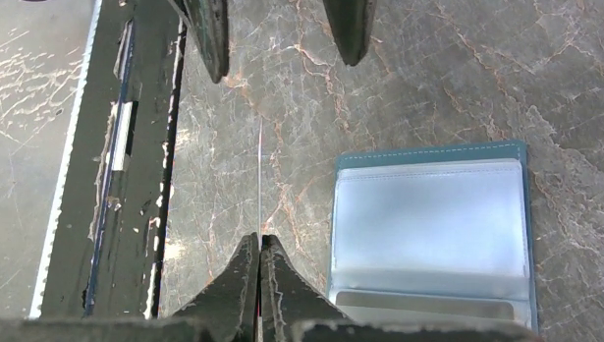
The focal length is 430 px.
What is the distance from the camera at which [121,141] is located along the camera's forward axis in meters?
0.364

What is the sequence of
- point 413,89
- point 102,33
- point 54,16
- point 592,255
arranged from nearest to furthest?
point 592,255 → point 413,89 → point 102,33 → point 54,16

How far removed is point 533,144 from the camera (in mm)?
237

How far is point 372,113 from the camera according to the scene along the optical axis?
28.2 centimetres

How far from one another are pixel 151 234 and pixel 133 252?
0.020m

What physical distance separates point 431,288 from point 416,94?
0.400 ft

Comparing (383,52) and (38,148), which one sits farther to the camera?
(38,148)

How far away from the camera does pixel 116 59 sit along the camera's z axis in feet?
1.354

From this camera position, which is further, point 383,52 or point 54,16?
point 54,16

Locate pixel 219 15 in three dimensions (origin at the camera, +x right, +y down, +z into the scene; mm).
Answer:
(-29, -54, 148)

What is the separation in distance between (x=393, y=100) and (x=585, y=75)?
101 mm

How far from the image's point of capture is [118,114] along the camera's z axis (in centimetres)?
37.9

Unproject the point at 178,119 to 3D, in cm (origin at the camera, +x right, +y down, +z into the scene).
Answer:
(-10.3, -4.3, 34.9)

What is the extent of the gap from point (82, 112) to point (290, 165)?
24.1 centimetres

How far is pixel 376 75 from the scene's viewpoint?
292 mm

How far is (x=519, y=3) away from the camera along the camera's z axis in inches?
10.79

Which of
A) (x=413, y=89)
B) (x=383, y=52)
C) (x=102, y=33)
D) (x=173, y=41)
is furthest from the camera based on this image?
(x=102, y=33)

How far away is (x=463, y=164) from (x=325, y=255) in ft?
0.300

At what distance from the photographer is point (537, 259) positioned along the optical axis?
21.5 centimetres

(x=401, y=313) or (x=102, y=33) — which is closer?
(x=401, y=313)

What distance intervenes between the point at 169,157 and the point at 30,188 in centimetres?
16.5

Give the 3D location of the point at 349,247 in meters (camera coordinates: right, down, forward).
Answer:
(0.026, 0.043, 0.237)

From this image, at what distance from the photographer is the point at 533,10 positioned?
0.269 meters
